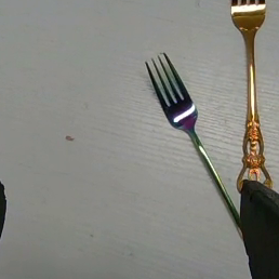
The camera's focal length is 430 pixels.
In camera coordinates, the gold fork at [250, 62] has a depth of 33.7 cm.
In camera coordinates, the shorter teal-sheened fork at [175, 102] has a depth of 33.6 cm.
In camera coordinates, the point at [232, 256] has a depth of 31.7 cm.
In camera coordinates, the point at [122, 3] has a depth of 35.7 cm.
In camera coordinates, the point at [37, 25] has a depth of 36.3 cm.
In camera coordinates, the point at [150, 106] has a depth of 34.1 cm.
